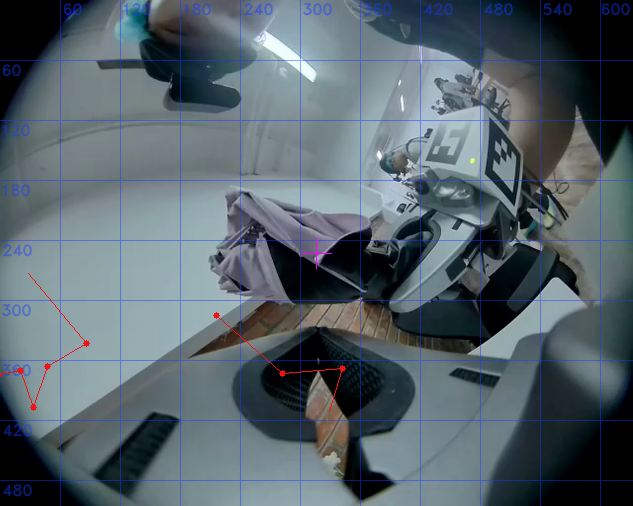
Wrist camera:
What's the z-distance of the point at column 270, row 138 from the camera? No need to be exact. 6 ft
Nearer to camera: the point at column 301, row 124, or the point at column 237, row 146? the point at column 237, row 146
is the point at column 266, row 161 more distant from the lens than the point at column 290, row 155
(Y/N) N
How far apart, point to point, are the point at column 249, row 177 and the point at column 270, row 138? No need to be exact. 3 ft
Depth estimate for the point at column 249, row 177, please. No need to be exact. 5 ft
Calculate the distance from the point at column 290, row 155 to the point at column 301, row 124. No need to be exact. 2 ft
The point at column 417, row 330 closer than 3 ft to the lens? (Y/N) Y
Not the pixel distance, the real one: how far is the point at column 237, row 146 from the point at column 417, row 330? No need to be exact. 7 ft
